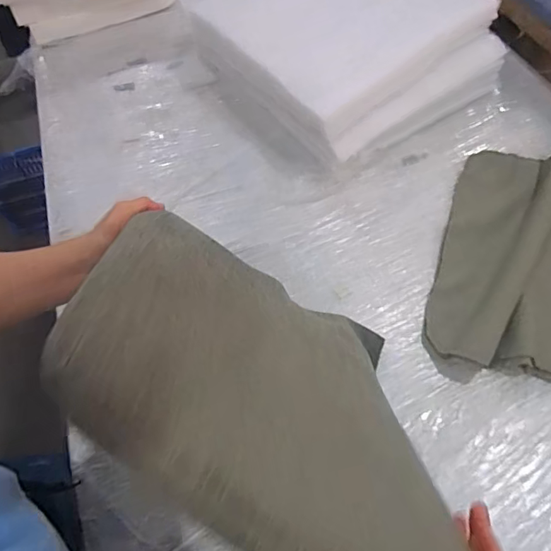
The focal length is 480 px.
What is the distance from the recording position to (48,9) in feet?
3.611

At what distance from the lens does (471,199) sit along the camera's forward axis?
37.09 inches

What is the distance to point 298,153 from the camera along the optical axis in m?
0.980

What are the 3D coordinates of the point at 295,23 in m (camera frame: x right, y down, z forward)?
(0.046, -0.579, 0.997)

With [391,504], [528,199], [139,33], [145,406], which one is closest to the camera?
[145,406]

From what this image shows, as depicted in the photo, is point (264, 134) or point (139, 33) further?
point (139, 33)

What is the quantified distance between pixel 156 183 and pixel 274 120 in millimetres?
286

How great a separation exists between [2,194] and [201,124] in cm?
83.8

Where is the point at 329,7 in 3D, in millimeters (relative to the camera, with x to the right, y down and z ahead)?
(127, -635, 1023)

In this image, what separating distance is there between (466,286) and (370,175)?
286 millimetres

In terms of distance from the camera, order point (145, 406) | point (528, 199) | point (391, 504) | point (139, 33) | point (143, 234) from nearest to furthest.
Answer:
point (145, 406), point (391, 504), point (143, 234), point (528, 199), point (139, 33)

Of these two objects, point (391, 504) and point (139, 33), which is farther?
point (139, 33)

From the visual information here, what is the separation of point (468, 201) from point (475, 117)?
24.2 centimetres

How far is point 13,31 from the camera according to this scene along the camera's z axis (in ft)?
6.296

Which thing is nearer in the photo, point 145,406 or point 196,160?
point 145,406

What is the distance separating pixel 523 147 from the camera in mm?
1004

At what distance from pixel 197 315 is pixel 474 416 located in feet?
1.661

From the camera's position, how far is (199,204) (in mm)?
947

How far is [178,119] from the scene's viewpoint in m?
1.056

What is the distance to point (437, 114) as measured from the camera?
3.350 feet

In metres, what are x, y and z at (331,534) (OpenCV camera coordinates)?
(0.039, 0.176, 0.380)

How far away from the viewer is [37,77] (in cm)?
112.2

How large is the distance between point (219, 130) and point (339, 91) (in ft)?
0.996
